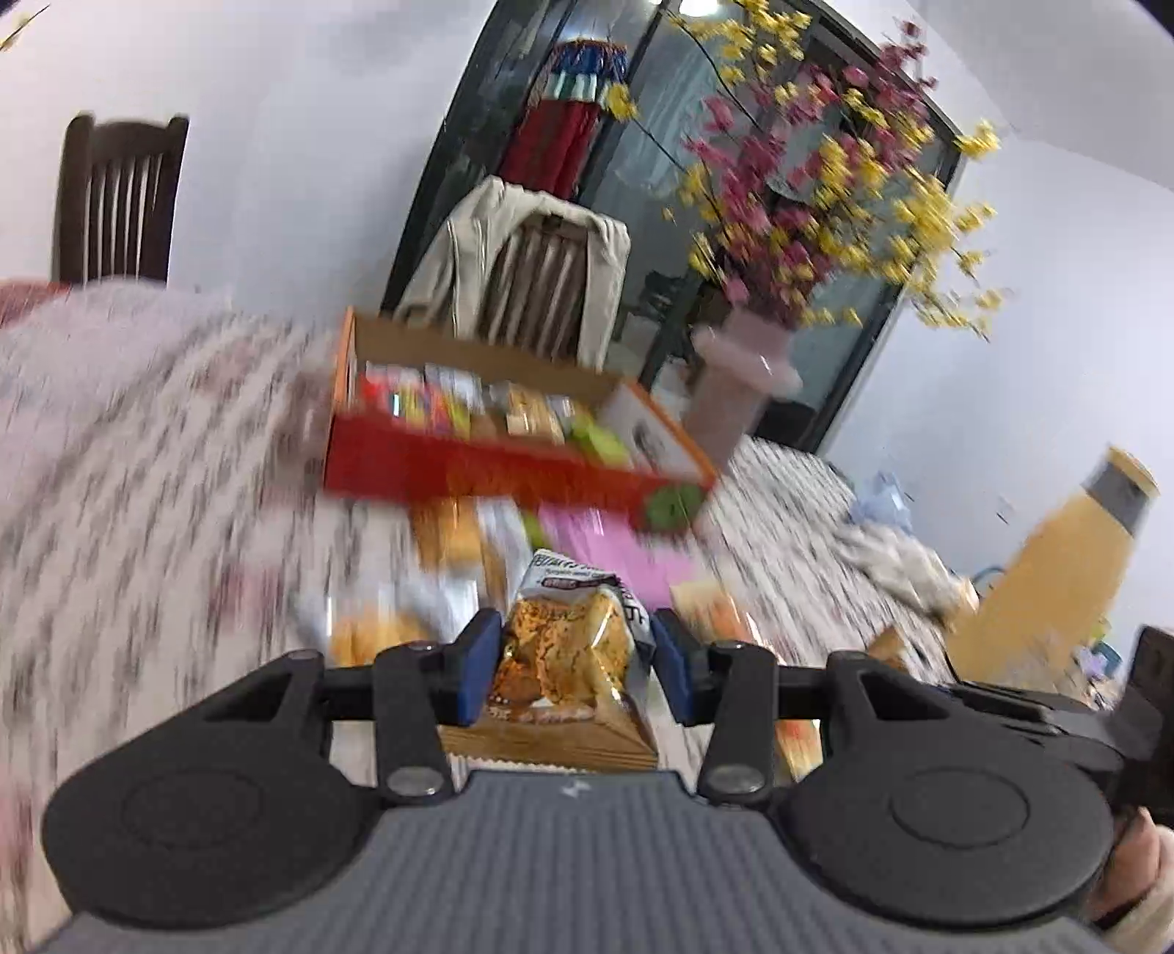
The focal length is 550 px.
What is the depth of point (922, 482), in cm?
257.7
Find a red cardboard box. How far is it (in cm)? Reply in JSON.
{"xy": [376, 459], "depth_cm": 35.3}
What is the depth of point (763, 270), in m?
0.586
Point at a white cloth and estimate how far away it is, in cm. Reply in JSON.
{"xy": [454, 269], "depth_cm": 118.2}
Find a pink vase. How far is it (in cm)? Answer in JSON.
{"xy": [748, 372], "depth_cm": 62.3}
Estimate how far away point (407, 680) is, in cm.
8.4
